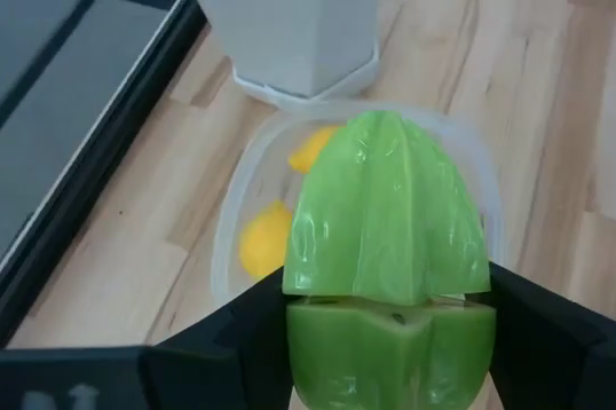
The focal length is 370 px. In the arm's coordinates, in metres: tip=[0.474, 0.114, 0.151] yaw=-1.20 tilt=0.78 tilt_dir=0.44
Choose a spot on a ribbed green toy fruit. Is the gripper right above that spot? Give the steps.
Ribbed green toy fruit: at (388, 247)
Where the gripper would land: (384, 274)
Error right in the image ≈ 0.001 m
Error up in the image ≈ -0.003 m
Image right, in the arm's axes = (cos(yaw), sin(yaw)) = (cos(-1.20), sin(-1.20)) = (0.362, -0.932)
Image up, in the arm's axes = (-sin(yaw), cos(yaw)) = (0.932, 0.362)
Move = error right × image right + error up × image up = 0.001 × (0.362, -0.932) + (-0.003) × (0.932, 0.362) = (-0.002, -0.002) m
Target = tip + move = (0.474, 0.114) + (-0.002, -0.002) = (0.472, 0.112) m
Length of the move = √((-0.002)² + (-0.002)²) = 0.003 m
Lined up (within 0.02 m)? 0.003 < 0.02, so yes
